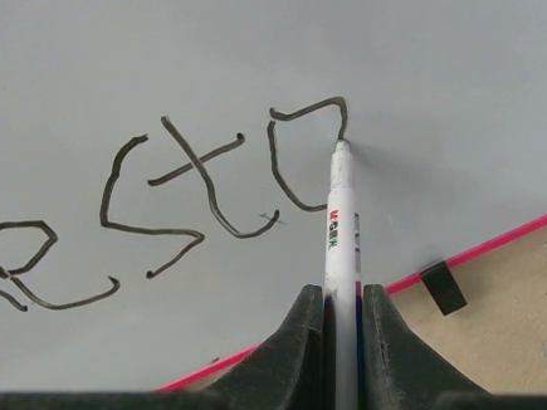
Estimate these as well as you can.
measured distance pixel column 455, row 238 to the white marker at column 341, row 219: 4 inches
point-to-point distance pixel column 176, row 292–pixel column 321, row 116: 4 inches
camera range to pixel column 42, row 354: 10 inches
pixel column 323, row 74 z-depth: 7 inches
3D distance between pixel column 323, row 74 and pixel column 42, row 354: 7 inches
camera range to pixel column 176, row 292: 9 inches
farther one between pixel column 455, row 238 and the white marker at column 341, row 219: Pixel column 455, row 238
